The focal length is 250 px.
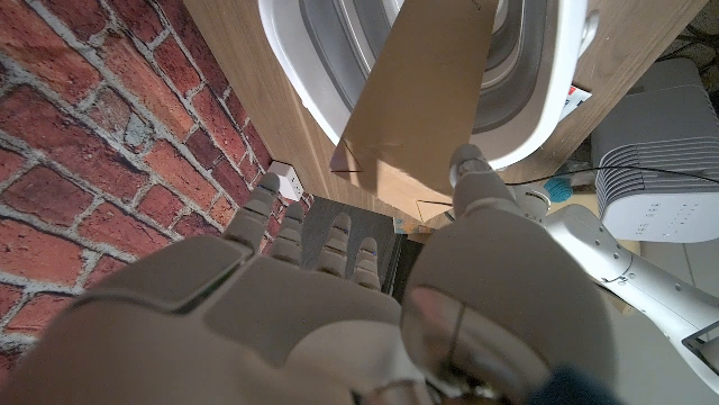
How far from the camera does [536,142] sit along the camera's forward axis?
0.716 feet

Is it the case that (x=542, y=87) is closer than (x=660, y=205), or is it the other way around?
(x=542, y=87)

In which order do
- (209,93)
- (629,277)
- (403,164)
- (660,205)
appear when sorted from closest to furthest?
1. (403,164)
2. (629,277)
3. (209,93)
4. (660,205)

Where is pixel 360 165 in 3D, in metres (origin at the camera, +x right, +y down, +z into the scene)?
(-0.003, -0.031, 0.185)

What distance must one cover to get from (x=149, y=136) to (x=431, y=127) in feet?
1.66

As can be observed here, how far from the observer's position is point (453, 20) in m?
0.23

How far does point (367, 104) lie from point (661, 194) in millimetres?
1060

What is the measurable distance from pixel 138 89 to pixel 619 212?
4.312 ft

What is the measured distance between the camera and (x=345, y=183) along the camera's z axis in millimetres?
778

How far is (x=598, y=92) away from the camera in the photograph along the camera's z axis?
0.35 m

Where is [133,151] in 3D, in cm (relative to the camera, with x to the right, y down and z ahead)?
(-39.1, -9.4, 42.4)

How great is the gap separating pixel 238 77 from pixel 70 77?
271 mm

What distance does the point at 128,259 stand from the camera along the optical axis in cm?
46.8

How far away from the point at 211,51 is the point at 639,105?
137.2 cm

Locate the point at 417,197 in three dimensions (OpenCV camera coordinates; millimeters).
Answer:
(41, -10, 193)

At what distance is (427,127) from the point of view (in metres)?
0.19

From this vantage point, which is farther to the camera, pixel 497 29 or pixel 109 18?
pixel 109 18

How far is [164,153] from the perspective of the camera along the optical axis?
477 millimetres

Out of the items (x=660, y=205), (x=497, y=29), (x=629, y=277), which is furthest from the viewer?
(x=660, y=205)

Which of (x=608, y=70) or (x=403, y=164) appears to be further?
(x=608, y=70)

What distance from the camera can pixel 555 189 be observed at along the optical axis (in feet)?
3.77

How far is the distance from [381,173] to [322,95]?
14.6 centimetres

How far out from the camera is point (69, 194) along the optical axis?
36.2cm
